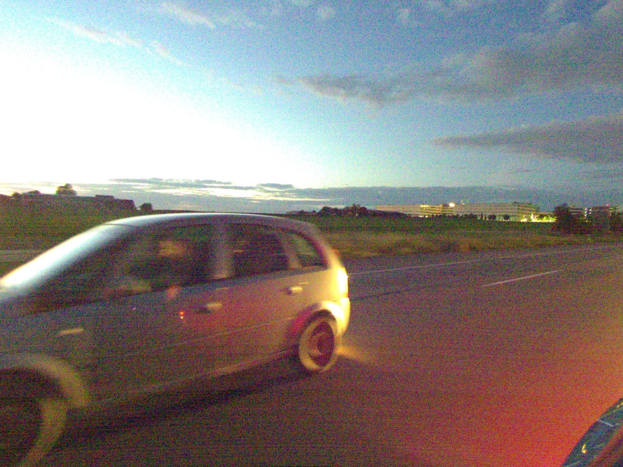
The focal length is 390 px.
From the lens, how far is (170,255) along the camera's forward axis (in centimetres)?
306

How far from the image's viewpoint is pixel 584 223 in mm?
62739

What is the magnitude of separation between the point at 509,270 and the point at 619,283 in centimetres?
321

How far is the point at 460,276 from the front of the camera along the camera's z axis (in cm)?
1210

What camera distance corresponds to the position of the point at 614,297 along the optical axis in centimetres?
882

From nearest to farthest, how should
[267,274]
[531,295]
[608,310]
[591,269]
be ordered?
[267,274], [608,310], [531,295], [591,269]

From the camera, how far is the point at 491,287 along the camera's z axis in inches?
387

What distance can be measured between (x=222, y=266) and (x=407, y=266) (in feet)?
41.0

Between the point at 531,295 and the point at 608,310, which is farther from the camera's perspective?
the point at 531,295

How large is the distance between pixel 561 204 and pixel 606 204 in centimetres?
779

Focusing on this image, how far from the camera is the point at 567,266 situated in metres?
15.6

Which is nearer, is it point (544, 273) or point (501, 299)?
point (501, 299)

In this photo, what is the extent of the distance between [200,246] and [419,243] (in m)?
21.6

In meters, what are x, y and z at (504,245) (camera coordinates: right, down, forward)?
(14.86, 0.90, 30.39)

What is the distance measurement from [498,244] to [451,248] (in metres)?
7.43

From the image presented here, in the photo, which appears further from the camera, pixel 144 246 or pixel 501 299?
pixel 501 299

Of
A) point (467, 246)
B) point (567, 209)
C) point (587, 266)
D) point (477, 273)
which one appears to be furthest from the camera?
point (567, 209)

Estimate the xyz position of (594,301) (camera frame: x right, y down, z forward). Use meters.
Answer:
(5.95, 1.37, 8.38)

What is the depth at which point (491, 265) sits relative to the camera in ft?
51.7

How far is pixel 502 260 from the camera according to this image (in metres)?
18.4

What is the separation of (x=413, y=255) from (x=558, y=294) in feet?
37.2

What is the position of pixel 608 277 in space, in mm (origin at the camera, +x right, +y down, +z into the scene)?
(9274, 1325, 12463)

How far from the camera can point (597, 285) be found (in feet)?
35.3
